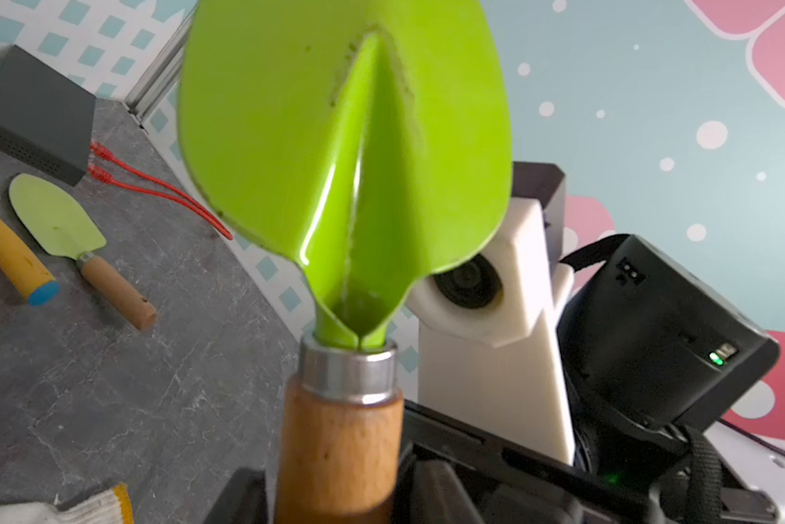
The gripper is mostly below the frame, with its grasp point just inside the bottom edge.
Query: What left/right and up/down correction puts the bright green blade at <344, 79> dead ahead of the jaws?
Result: 2 mm to the right and 74 mm up.
